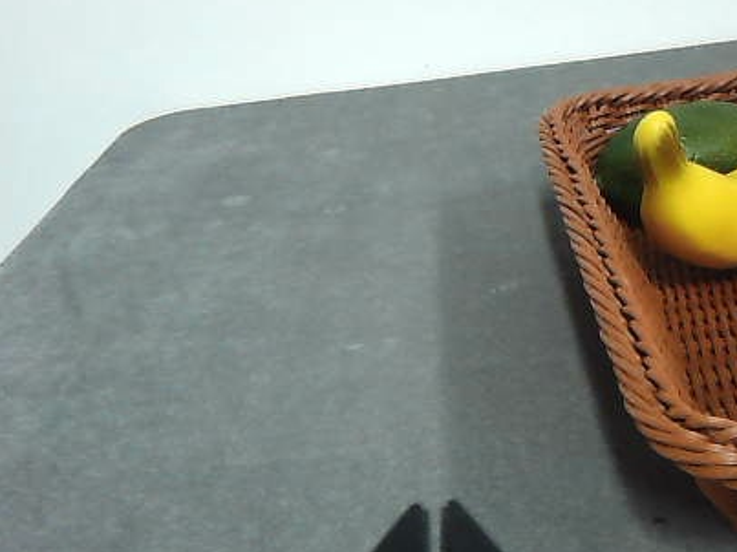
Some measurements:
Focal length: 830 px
Compute the depth of the brown wicker basket at (695, 417) in camera coordinates. Report lengths in metres. Format: JSON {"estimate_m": 0.208}
Of the two, pixel (158, 50) and pixel (392, 189), which is closest to the camera? Format: JSON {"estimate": "pixel (392, 189)"}
What distance is pixel (723, 351) from the camera at in metres? Format: JSON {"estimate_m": 0.312}
Is pixel (600, 388) less than 0.6 m away from where the picture was taken? Format: JSON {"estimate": true}
Measure how far the brown wicker basket at (695, 417) and pixel (158, 50) are from each other. Report lengths in metres. Format: JSON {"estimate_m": 0.615}
Depth reading at pixel (474, 377) in metres? Format: JSON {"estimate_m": 0.343}
Checking: how far is pixel (476, 307) from my camera right now in metres? Format: JSON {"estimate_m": 0.390}
depth from camera for pixel (375, 351)
Report lengths in metres. Format: JSON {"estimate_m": 0.372}
